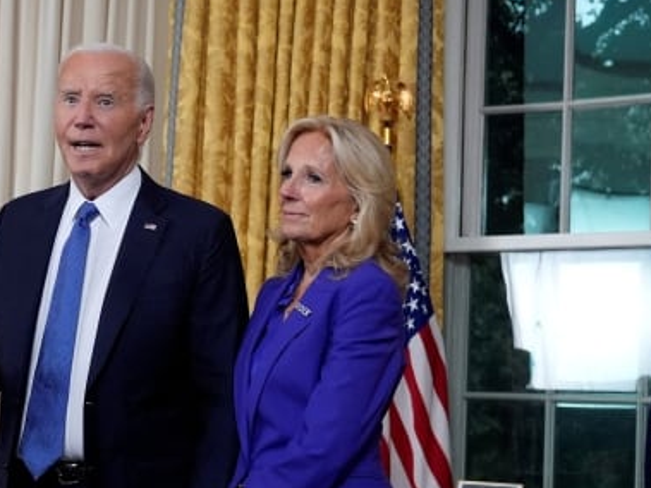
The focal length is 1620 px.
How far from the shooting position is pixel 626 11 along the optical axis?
4.77m

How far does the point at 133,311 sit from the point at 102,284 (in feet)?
0.33

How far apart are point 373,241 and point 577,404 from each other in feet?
6.39

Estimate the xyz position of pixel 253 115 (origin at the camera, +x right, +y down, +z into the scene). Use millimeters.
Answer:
(-216, -383, 4891)

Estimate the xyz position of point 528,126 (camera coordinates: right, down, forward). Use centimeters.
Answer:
(60, -35, 488)

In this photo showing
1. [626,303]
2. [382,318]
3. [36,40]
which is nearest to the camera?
[382,318]

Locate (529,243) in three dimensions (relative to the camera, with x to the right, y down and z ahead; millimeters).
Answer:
(597, -2, 4764)

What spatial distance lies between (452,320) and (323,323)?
212cm

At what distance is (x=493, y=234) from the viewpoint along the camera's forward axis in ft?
16.1

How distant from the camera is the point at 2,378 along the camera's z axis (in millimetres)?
2846

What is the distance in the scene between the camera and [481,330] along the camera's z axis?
16.0ft

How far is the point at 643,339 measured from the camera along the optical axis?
4.59 metres

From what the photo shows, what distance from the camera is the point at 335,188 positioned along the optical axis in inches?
116

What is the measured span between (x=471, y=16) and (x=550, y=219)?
68 centimetres

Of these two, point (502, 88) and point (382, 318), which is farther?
point (502, 88)

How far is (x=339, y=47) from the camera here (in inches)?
187

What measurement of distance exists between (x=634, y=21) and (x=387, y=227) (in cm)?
204

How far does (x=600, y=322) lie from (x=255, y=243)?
1031mm

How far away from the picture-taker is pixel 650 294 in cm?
459

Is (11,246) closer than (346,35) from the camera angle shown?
Yes

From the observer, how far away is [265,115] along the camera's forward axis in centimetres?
486

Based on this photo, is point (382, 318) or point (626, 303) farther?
point (626, 303)

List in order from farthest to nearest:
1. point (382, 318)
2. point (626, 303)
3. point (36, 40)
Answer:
point (36, 40) > point (626, 303) > point (382, 318)
